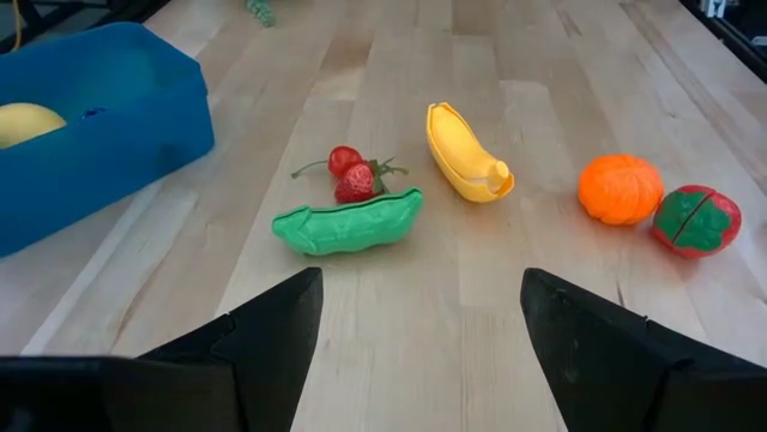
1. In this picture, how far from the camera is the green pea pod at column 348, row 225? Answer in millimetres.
I'd say 229 mm.
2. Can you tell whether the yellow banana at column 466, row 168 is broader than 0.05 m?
no
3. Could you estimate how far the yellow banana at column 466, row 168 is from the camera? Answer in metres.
Its depth is about 0.259 m.
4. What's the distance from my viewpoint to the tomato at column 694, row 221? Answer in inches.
9.1 in from the camera.
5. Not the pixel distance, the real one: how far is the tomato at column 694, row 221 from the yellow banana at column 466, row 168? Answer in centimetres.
Estimated: 13.9 cm.
